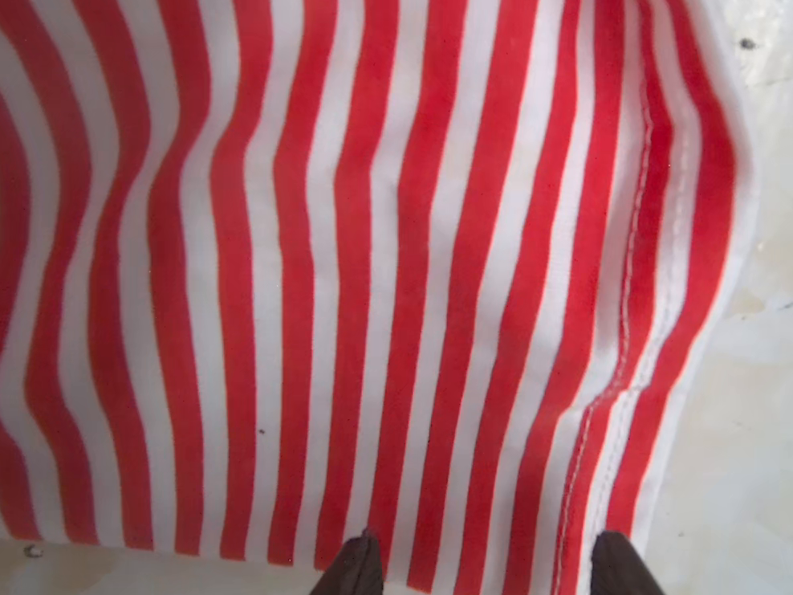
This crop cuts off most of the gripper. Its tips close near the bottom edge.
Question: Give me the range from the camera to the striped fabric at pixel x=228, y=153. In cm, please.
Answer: Roughly 9.1 cm

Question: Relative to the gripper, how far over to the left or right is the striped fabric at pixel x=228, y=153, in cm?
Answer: Left: 4.1 cm

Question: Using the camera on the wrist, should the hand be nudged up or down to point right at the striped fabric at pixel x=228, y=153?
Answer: Up

